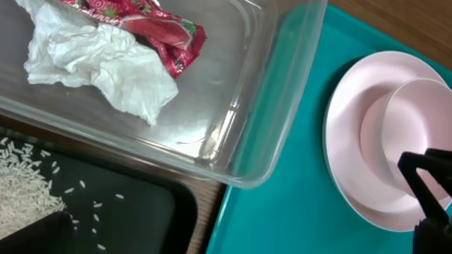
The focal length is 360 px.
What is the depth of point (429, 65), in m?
0.394
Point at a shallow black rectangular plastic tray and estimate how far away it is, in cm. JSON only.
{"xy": [144, 227], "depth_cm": 29.2}
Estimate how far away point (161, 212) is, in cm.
29.8
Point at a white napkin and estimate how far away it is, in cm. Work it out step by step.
Position in the image: (86, 52)
Edge pixels: (45, 83), (89, 17)
Size in pixels = √((89 - 45)² + (83 - 17)²) = 79 px
Real size ≈ 5.8 cm
Distance from the camera = focal length · real size / size in pixels = 360 · 5.8 / 79 = 26.4 cm
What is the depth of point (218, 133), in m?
0.324
